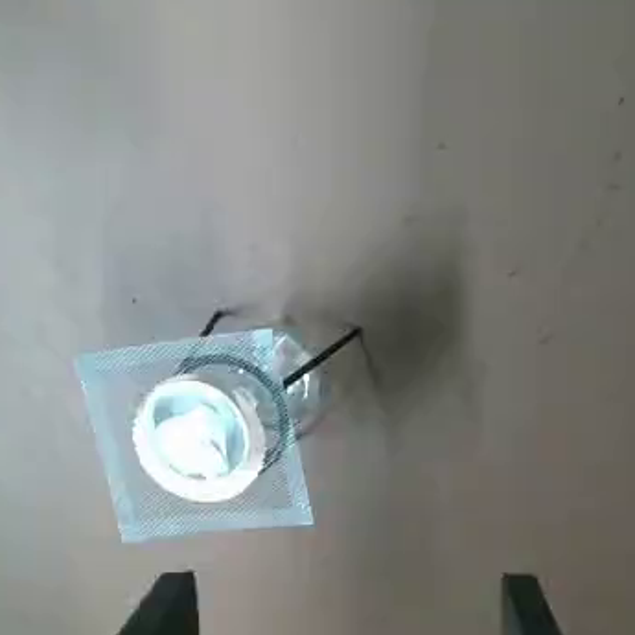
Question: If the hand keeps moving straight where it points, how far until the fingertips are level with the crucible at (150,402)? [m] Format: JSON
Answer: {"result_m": 0.275}

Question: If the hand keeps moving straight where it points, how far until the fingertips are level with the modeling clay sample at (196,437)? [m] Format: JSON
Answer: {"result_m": 0.276}

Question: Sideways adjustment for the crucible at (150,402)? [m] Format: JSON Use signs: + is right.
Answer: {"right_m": -0.139}

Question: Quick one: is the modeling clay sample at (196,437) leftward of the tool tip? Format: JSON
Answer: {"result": true}

